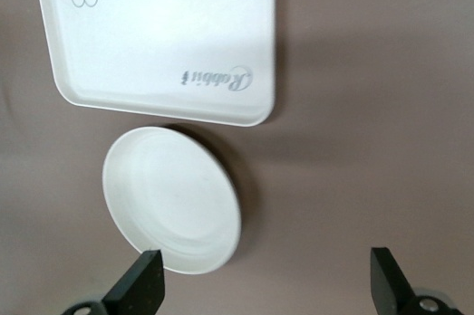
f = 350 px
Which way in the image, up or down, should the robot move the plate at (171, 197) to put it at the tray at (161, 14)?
up
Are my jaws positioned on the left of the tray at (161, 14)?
no
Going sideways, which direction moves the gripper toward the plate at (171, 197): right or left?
left
